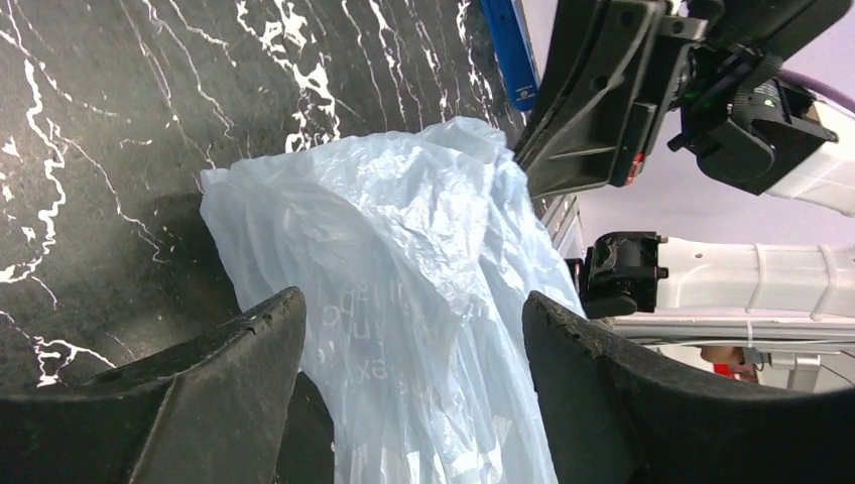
How far forward of the tool tip is the trash bag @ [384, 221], along the tool axis in inches? Answer: The along-axis distance from the fingertips to the trash bag works out to 0.9 inches.
Is the arm lined up on the trash bag, give or take 1.1 inches? Answer: yes
